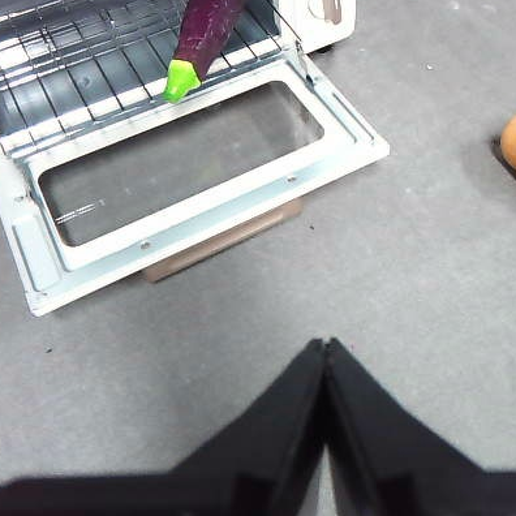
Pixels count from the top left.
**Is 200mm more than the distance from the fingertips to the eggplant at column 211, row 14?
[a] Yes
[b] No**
b

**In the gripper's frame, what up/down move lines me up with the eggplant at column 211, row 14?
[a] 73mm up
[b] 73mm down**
a

